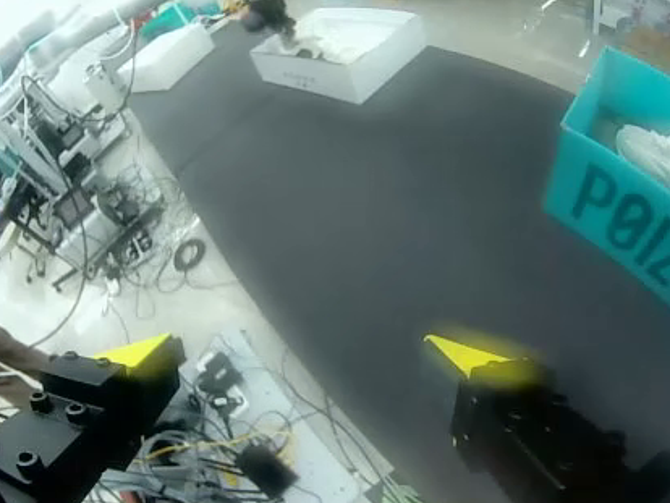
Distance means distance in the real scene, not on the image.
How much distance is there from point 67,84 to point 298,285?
4.280 m

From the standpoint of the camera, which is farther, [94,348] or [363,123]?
[94,348]

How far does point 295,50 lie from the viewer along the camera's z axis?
749 millimetres

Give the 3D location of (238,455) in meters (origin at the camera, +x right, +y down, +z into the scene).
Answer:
(-0.299, 0.690, 0.964)

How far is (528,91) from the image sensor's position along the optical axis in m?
0.568

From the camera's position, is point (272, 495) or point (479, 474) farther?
point (272, 495)

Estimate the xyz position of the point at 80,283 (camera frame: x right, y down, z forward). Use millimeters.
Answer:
(-1699, 268, 1836)

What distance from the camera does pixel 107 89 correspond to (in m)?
3.179

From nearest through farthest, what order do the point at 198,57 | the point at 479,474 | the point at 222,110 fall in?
the point at 479,474 → the point at 222,110 → the point at 198,57

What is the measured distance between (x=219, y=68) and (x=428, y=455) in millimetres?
1252

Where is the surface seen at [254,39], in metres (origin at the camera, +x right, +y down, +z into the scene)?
(-0.297, -0.811, 1.106)

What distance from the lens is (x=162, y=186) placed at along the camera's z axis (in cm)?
206.2

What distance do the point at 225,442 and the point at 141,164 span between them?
2185 mm

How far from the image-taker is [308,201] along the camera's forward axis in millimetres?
584

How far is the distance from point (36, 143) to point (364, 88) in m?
2.088

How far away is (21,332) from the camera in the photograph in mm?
1781

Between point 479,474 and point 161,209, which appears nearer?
point 479,474

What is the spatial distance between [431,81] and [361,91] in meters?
0.160

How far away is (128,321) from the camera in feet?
5.112

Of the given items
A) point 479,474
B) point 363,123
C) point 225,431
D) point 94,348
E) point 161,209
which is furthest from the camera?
point 161,209

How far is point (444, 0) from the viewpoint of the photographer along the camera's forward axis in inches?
93.96

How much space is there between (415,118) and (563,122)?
0.336 metres

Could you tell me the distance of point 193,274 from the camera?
5.210 feet
